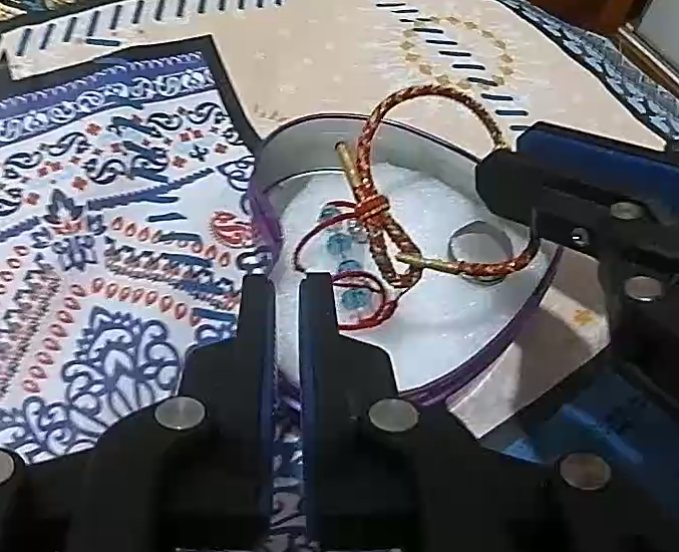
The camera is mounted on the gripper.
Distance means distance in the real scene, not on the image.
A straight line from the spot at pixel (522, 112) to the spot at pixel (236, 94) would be 12.2cm long.
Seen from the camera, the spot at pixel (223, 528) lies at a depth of 7.3cm.
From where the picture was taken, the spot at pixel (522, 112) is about 25.2cm away.
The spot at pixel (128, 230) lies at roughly 20.0cm from the camera.
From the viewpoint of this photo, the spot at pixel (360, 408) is 9.0cm away.
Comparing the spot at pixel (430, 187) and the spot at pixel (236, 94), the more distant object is the spot at pixel (236, 94).
